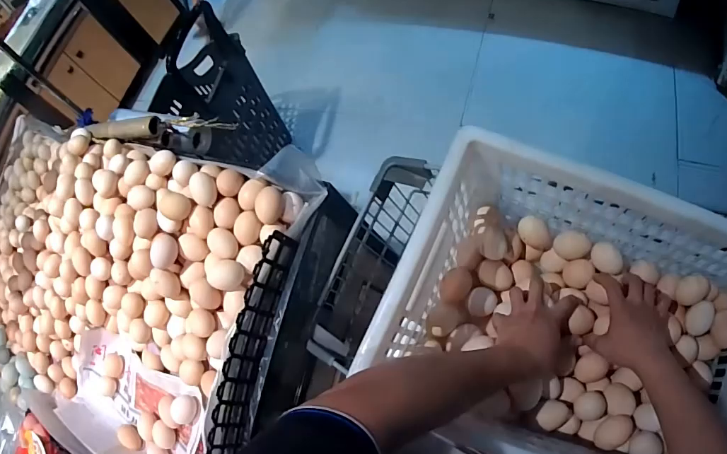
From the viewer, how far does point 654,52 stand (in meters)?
1.288

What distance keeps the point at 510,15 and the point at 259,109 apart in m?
1.065

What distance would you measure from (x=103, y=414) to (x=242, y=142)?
0.888m

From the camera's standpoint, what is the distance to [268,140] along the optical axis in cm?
145.1

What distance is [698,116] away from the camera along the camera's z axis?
3.705 ft

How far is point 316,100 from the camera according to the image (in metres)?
1.698

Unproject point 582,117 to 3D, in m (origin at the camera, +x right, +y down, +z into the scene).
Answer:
(0.721, -0.363, 1.280)

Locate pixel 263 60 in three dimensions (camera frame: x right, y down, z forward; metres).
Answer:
(-0.502, -0.769, 1.932)

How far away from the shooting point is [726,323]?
42.6cm

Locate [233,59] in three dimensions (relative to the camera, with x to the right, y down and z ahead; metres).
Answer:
(-0.385, -0.455, 1.126)

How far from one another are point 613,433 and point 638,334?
0.140 meters

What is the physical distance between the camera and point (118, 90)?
76.59 inches

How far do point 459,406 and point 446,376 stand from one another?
0.142 feet

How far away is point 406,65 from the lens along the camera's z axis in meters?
1.647

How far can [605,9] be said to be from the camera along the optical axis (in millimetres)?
1434

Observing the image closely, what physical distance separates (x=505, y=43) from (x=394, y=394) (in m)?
1.577

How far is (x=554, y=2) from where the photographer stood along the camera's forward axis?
152.1 cm
